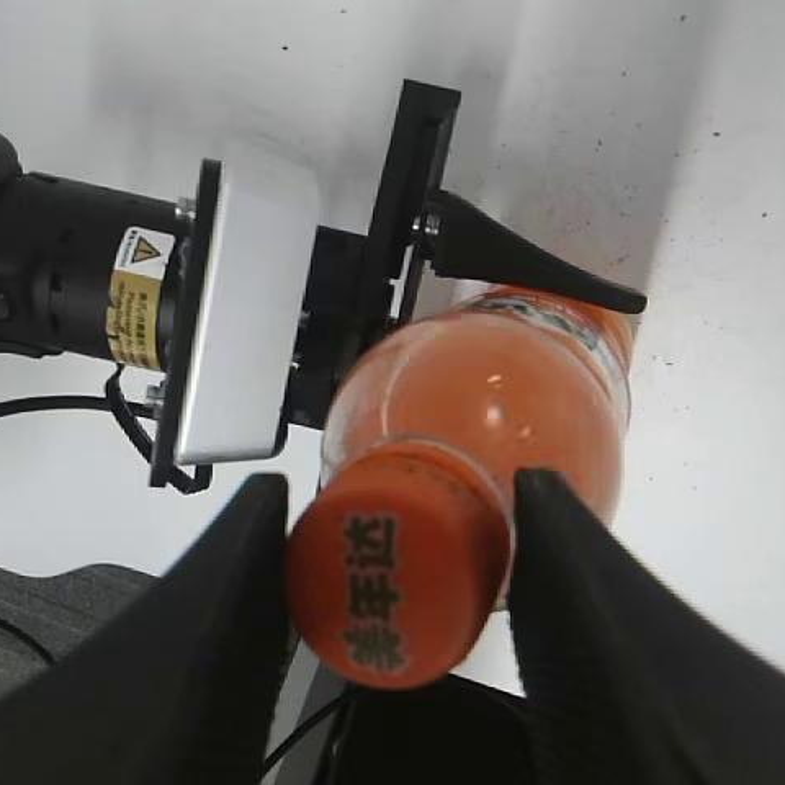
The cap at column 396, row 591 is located 1.8 centimetres from the end effector's fingertips.
